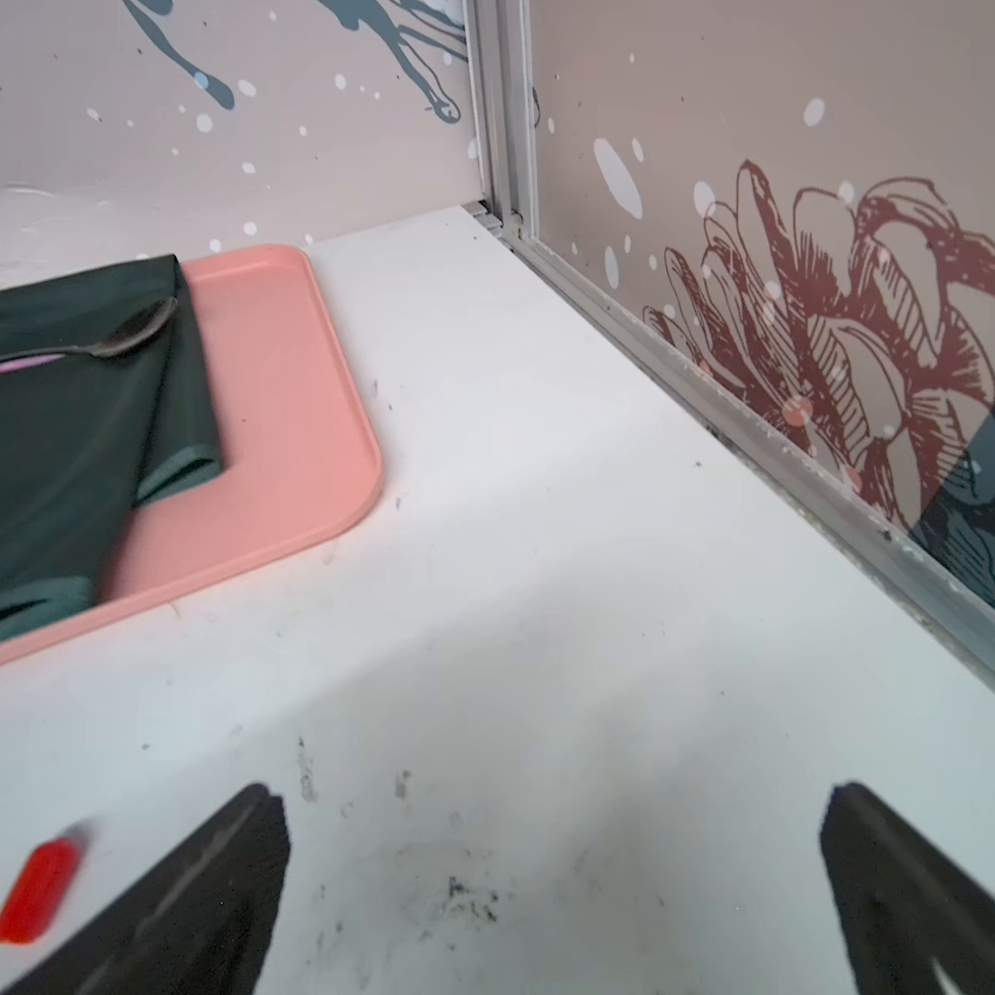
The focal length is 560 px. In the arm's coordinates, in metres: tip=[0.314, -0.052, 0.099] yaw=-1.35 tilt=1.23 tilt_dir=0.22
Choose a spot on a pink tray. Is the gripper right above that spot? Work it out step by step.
Pink tray: at (293, 492)
Spot straight below the gripper: (549, 919)
Offset right in the picture ~ -0.120 m
Offset up in the picture ~ 0.152 m
Picture right, in the arm's axes = (cos(yaw), sin(yaw)) = (cos(-1.35), sin(-1.35)) = (0.219, -0.976)
Picture up, in the arm's axes = (-sin(yaw), cos(yaw)) = (0.976, 0.219)
Move = offset right * picture right + offset up * picture up = -0.120 * (0.219, -0.976) + 0.152 * (0.976, 0.219) = (0.122, 0.150) m
New position = tip + move = (0.314, -0.052) + (0.122, 0.150) = (0.436, 0.098) m
Length of the move = sqrt(0.122**2 + 0.150**2) = 0.193 m
Lined up (within 0.02 m)? 0.193 >= 0.02, so no
